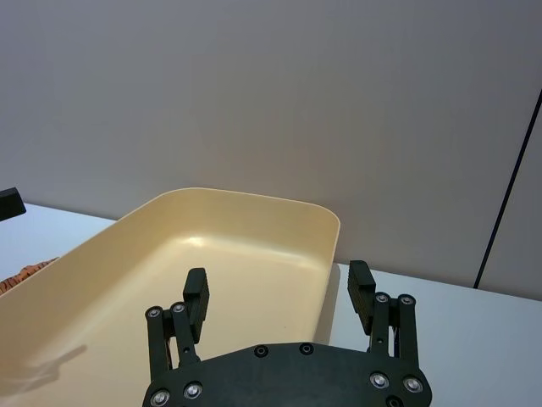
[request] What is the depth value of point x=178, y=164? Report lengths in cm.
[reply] 47.1
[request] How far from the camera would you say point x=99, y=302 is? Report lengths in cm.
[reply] 36.3
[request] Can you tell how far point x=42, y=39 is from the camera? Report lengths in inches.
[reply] 17.3
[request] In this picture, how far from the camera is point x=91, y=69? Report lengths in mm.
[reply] 439
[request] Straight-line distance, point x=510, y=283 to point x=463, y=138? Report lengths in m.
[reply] 0.192
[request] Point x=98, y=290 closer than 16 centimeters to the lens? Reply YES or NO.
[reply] NO
